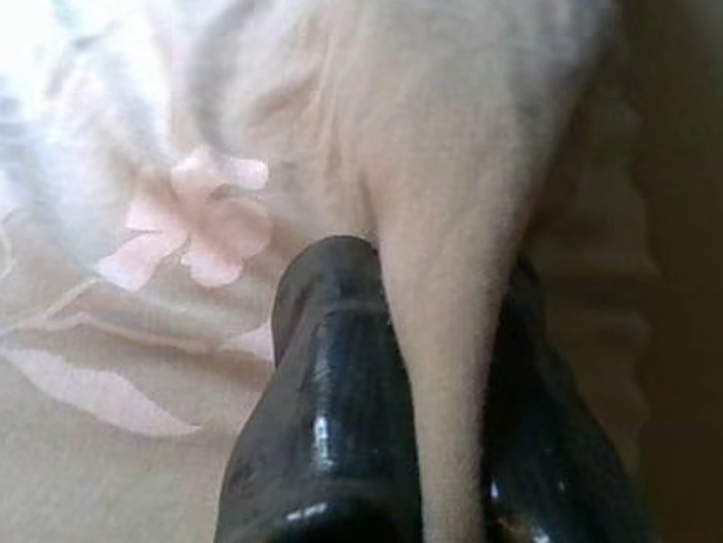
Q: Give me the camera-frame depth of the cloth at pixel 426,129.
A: 2.8 in
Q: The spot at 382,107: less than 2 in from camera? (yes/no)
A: no
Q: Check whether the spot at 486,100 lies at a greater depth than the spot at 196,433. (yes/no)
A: no
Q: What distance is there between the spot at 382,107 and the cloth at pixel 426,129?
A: 0.3 in
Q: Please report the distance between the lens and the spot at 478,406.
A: 2.3 in
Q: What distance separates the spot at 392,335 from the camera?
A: 2.4 in
